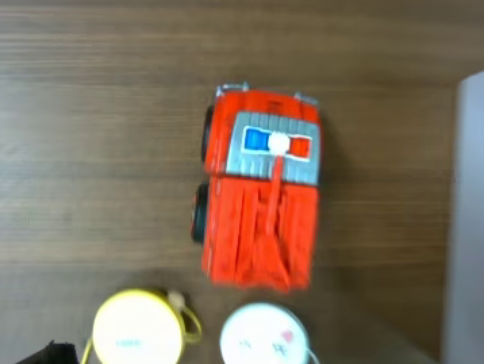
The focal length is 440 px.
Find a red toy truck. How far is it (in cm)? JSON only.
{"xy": [256, 202], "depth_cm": 19.0}
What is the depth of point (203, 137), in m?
0.241
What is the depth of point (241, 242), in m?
0.192
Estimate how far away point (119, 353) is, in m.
0.237
